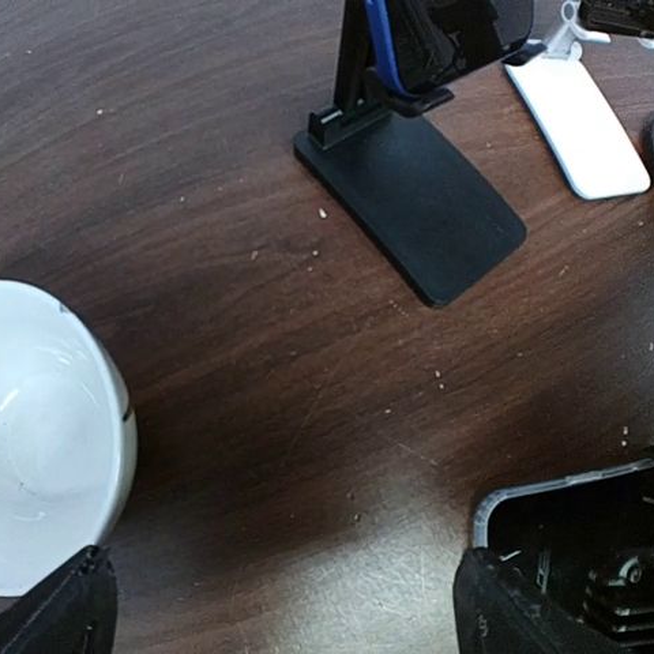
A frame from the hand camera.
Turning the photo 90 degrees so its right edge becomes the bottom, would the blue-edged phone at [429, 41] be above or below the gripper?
below
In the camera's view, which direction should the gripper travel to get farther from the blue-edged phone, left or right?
left
